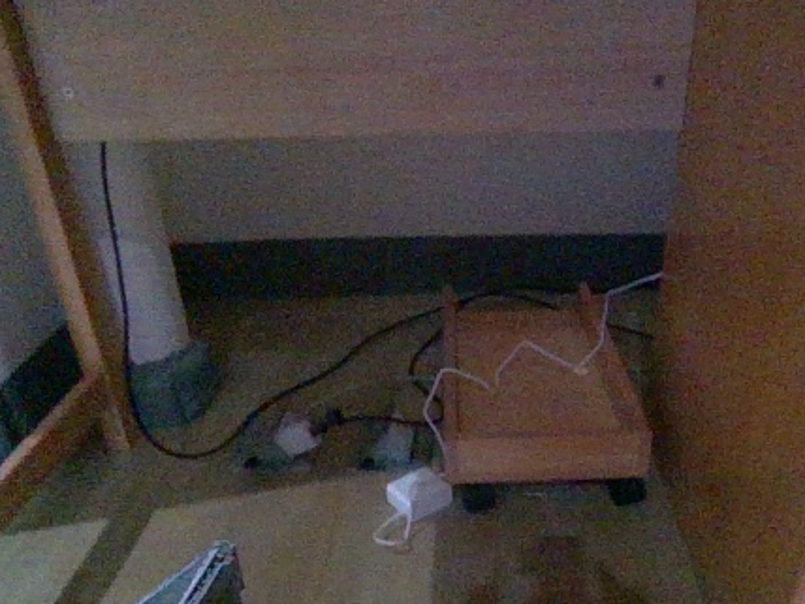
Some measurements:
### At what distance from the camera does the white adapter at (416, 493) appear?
about 94.7 cm

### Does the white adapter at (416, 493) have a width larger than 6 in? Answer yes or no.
no

